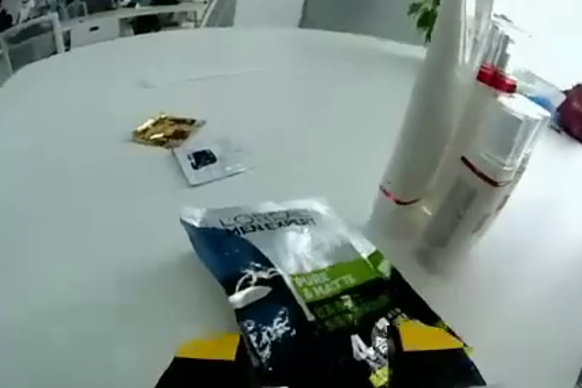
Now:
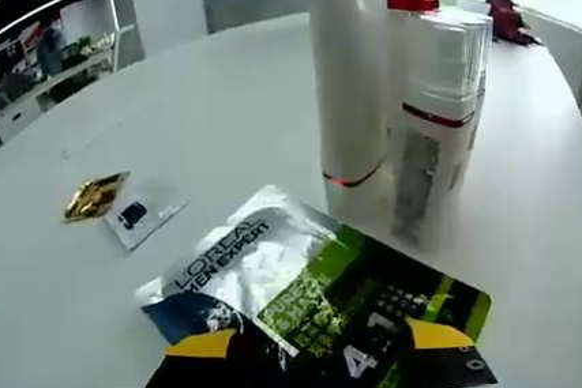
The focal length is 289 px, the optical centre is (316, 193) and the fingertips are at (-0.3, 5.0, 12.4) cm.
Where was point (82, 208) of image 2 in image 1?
[152, 135]
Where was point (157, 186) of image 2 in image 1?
[232, 144]
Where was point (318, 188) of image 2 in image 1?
[366, 201]
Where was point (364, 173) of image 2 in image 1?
[413, 198]
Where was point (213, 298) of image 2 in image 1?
[253, 246]
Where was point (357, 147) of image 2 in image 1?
[416, 177]
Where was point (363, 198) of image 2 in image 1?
[404, 216]
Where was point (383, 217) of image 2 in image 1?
[413, 237]
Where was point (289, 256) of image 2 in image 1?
[326, 250]
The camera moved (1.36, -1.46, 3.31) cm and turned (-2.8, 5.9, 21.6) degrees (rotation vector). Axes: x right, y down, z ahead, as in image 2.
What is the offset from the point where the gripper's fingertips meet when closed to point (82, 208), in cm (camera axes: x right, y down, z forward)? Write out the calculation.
Match in image 1: (152, 135)
Lens distortion: too large to triangulate
Depth ≈ 20.4 cm
Right of the camera ≈ -21.9 cm
Down from the camera ≈ 1.5 cm
Offset = (right, down, depth) - fingertips = (-21.9, 1.5, 20.4) - (-0.3, 5.0, 12.4) = (-21.6, -3.5, 8.0) cm
Is that point where the fingertips would close? no
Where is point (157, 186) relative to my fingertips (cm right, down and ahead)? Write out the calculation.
Match in image 1: (232, 144)
Lens distortion: too large to triangulate
Depth ≈ 21.8 cm
Right of the camera ≈ -13.5 cm
Down from the camera ≈ -0.6 cm
Offset = (right, down, depth) - fingertips = (-13.5, -0.6, 21.8) - (-0.3, 5.0, 12.4) = (-13.2, -5.6, 9.4) cm
Is that point where the fingertips would close? no
